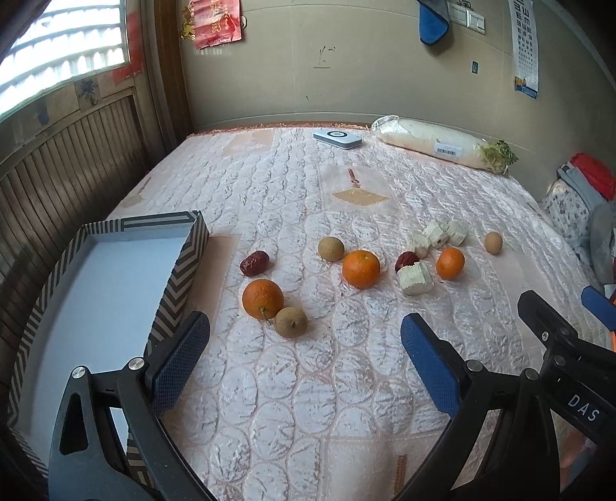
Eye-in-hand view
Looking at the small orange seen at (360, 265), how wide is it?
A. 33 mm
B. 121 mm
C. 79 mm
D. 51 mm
A. 33 mm
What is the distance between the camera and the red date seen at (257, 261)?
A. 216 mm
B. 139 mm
A. 216 mm
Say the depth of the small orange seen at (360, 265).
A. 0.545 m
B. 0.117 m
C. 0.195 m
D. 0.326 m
C. 0.195 m
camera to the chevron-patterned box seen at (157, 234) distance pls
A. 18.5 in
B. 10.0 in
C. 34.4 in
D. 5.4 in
B. 10.0 in
